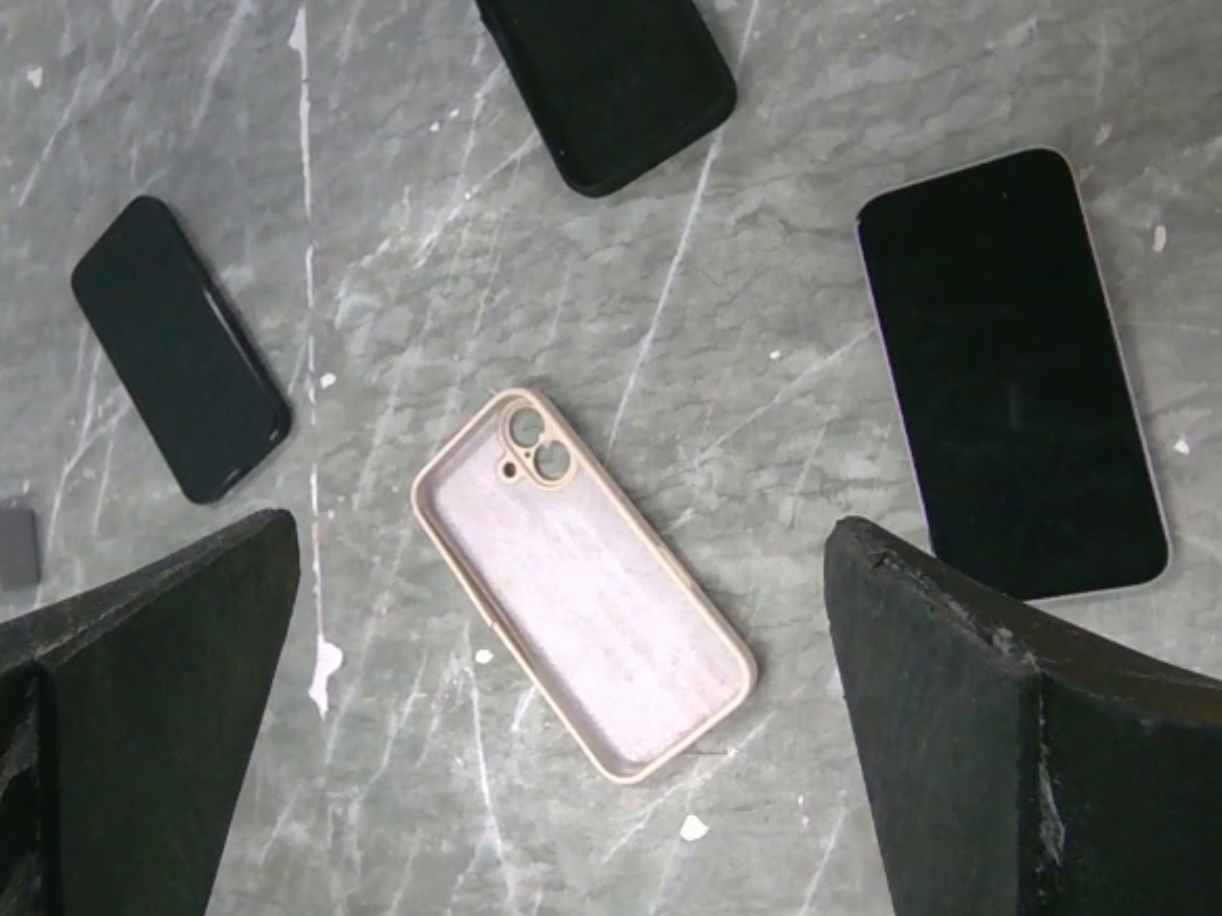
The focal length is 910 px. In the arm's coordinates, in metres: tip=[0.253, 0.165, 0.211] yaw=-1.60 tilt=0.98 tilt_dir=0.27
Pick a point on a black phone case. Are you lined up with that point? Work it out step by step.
Black phone case: pixel (613, 139)
Where the gripper would land, going straight down: (805, 492)
Offset right in the picture ≈ -0.072 m
Offset up in the picture ≈ 0.138 m
Picture right, in the arm's axes = (cos(yaw), sin(yaw)) = (cos(-1.60), sin(-1.60)) = (-0.029, -1.000)
Picture up, in the arm's axes = (-sin(yaw), cos(yaw)) = (1.000, -0.029)
Move = offset right × picture right + offset up × picture up = -0.072 × (-0.029, -1.000) + 0.138 × (1.000, -0.029) = (0.140, 0.068) m
New position = tip + move = (0.253, 0.165) + (0.140, 0.068) = (0.393, 0.233) m
Length of the move = √(0.140² + 0.068²) = 0.156 m
Lined up (within 0.02 m)? 0.156 ≥ 0.02, so no
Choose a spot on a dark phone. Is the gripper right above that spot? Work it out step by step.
Dark phone: pixel (1044, 518)
Where the gripper would land, going straight down: (805, 492)
Offset right in the picture ≈ 0.079 m
Offset up in the picture ≈ -0.007 m
Picture right, in the arm's axes = (cos(yaw), sin(yaw)) = (cos(-1.60), sin(-1.60)) = (-0.029, -1.000)
Picture up, in the arm's axes = (-sin(yaw), cos(yaw)) = (1.000, -0.029)
Move = offset right × picture right + offset up × picture up = 0.079 × (-0.029, -1.000) + (-0.007) × (1.000, -0.029) = (-0.009, -0.079) m
New position = tip + move = (0.253, 0.165) + (-0.009, -0.079) = (0.244, 0.086) m
Length of the move = √((-0.009)² + (-0.079)²) = 0.080 m
Lined up (within 0.02 m)? 0.080 ≥ 0.02, so no
